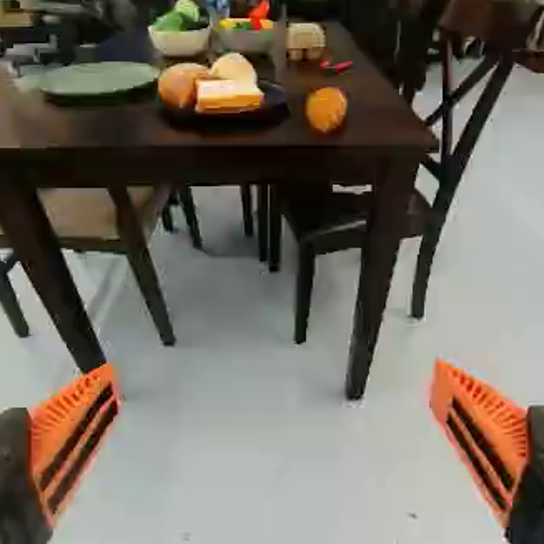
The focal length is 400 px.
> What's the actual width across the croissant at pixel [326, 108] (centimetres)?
Approximately 6.9 centimetres.
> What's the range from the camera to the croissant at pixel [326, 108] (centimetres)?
Approximately 65.0 centimetres.
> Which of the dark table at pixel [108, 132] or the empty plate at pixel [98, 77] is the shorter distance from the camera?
The dark table.
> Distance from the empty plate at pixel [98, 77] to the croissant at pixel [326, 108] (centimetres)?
Approximately 54.2 centimetres.
